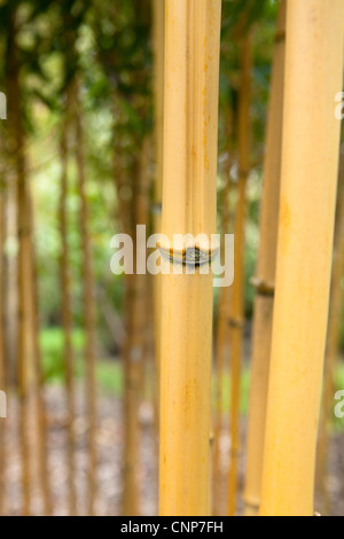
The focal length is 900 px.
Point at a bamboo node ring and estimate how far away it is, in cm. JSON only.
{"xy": [189, 256], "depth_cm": 86.2}
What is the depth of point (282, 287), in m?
0.872
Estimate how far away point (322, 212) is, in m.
0.860
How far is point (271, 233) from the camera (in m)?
1.000
